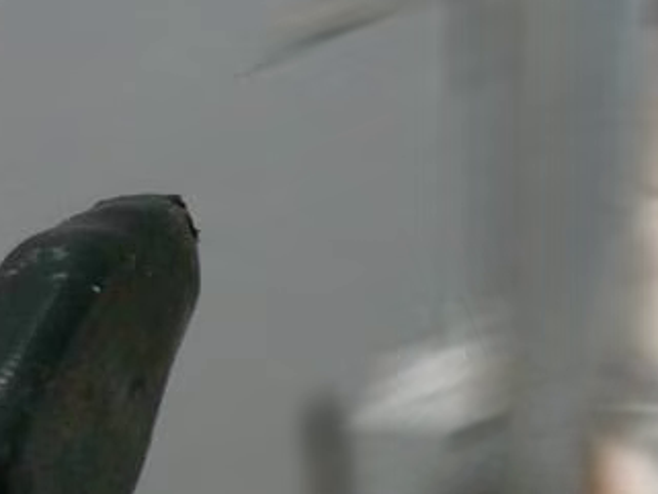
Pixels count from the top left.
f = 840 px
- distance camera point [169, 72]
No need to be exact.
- 20 centimeters
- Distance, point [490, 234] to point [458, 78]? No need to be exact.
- 5 centimeters
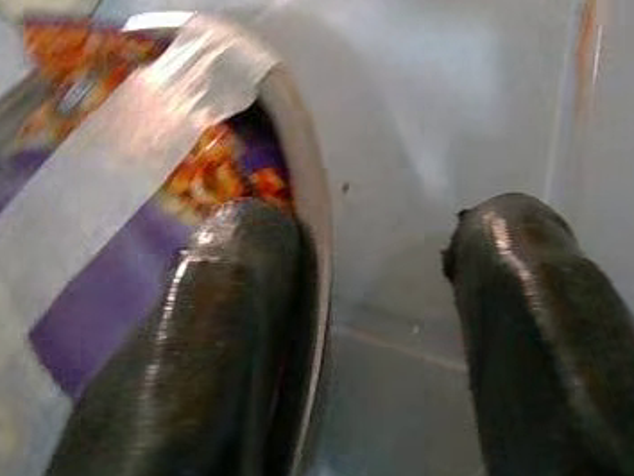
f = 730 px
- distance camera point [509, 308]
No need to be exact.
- 8 centimeters
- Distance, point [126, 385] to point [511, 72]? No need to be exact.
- 9 centimeters
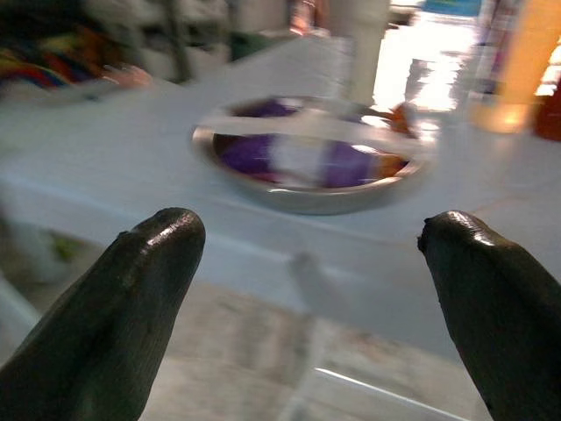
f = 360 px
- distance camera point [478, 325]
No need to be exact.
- 8 centimeters
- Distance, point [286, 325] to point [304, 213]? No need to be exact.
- 84 centimeters
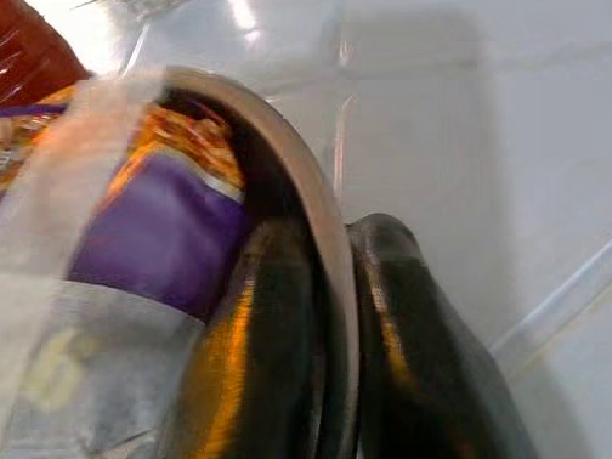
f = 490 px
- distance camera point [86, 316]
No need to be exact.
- 9 centimeters
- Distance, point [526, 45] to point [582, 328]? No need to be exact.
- 8 centimeters
